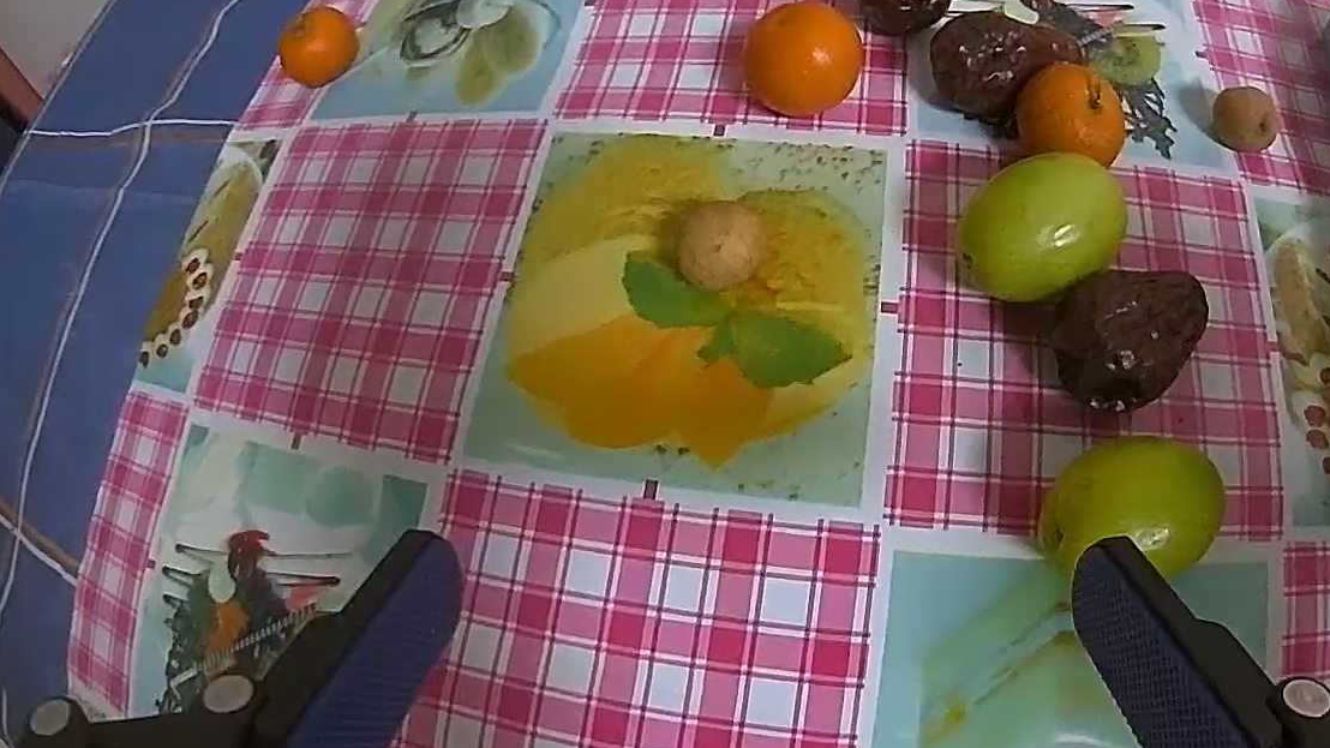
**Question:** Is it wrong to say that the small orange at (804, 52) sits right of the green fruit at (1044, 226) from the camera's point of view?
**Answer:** yes

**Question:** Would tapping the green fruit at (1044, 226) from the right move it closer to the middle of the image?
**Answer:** yes

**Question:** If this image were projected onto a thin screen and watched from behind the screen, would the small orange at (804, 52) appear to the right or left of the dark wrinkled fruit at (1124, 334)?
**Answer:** right

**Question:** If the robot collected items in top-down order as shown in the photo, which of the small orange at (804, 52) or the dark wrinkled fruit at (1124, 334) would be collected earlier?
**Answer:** the small orange

